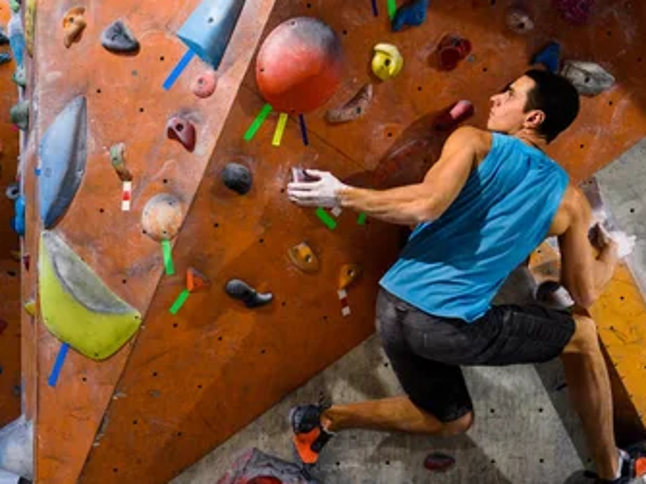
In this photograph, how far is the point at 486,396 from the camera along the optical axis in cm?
316

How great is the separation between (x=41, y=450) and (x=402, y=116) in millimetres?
1250

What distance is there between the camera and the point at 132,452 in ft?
9.72

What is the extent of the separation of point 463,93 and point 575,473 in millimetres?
1074

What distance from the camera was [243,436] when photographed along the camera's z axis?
3.04 metres

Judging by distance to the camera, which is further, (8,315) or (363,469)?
(8,315)

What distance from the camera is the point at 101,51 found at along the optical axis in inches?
116

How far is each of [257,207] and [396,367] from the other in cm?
54

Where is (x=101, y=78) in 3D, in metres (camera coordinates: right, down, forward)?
(-0.56, -0.42, 2.94)

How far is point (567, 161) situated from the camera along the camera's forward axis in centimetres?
313

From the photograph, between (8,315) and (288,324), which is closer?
(288,324)

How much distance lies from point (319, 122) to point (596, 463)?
119 centimetres

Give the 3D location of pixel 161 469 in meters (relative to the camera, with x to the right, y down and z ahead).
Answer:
(-0.42, 0.58, 2.99)

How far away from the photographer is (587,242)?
3.10 m

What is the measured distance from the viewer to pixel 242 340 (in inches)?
118

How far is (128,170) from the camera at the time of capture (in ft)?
9.60

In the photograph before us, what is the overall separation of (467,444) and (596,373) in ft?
1.27

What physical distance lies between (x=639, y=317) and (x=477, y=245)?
0.59m

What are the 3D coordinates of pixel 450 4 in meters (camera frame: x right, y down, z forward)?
(0.32, -0.60, 2.98)

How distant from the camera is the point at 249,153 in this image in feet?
9.53

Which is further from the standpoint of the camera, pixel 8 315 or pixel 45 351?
pixel 8 315
